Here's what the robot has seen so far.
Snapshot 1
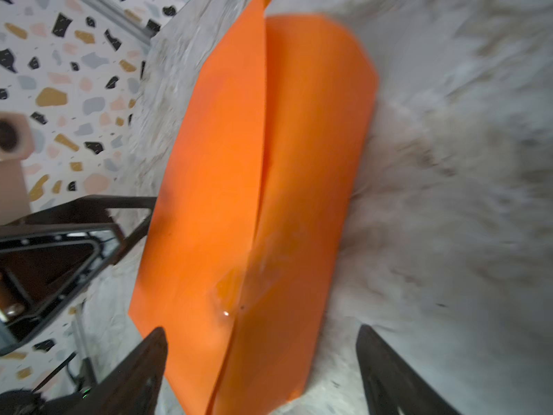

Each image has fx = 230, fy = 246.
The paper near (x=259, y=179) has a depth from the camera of 0.109 m.
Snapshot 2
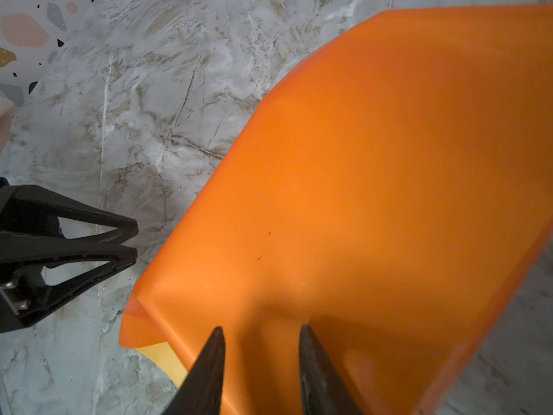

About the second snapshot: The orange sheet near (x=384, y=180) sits 0.098 m from the camera.
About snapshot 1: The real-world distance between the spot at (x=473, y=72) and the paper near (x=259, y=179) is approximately 0.132 m.
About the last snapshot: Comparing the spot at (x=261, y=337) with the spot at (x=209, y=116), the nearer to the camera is the spot at (x=261, y=337).
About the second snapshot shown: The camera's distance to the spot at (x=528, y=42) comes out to 0.100 m.
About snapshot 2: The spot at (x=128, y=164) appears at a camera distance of 0.266 m.
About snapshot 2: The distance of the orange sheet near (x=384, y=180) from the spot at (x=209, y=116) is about 0.206 m.
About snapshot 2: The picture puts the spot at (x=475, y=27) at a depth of 0.105 m.
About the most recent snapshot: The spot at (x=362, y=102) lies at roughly 0.110 m from the camera.
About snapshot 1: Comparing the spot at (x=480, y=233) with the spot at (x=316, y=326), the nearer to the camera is the spot at (x=480, y=233).
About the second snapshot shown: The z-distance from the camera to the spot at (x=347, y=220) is 0.099 m.
